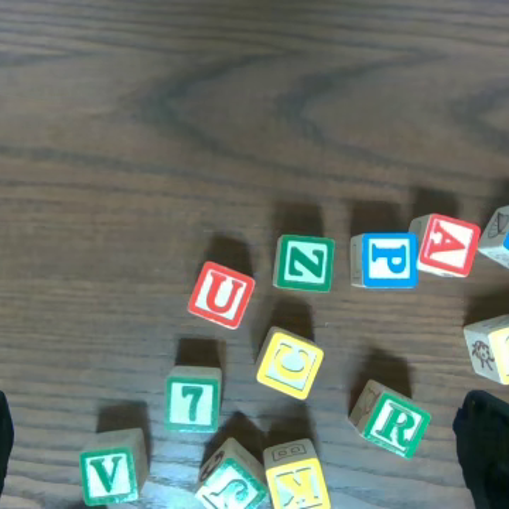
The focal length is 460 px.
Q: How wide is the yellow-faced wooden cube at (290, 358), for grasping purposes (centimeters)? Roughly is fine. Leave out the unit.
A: 3
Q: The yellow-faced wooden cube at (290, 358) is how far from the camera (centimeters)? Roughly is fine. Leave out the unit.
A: 25
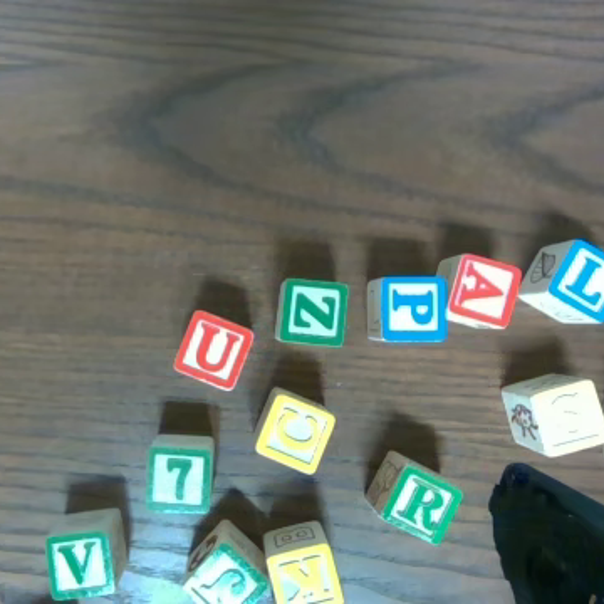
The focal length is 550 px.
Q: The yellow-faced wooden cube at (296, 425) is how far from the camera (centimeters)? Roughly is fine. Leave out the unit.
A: 25
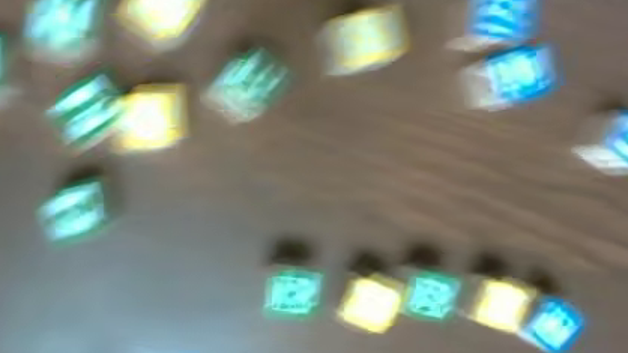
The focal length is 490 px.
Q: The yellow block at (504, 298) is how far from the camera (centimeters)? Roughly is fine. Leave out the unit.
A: 33
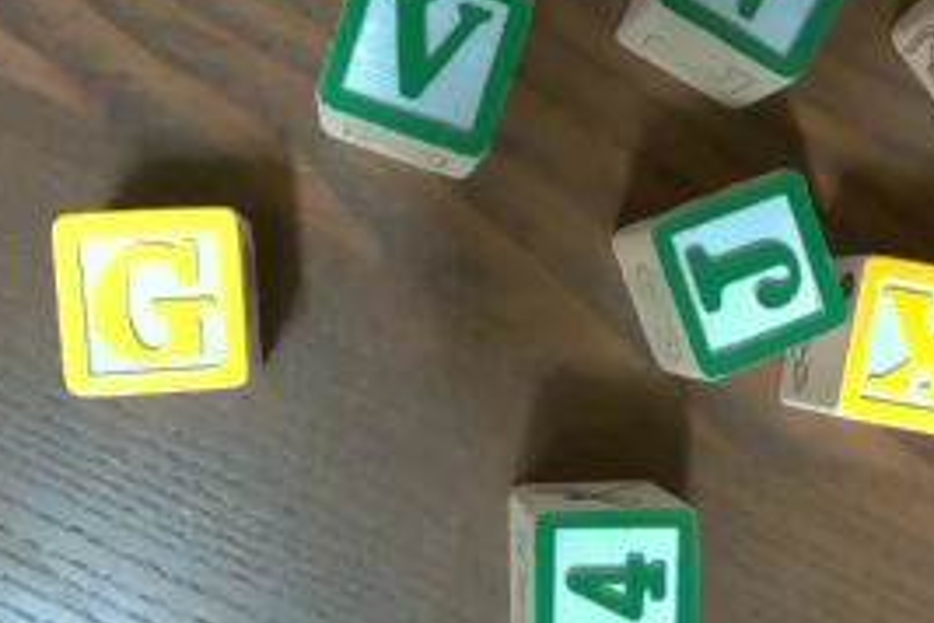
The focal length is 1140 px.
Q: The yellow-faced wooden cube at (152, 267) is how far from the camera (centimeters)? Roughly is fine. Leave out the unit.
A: 19
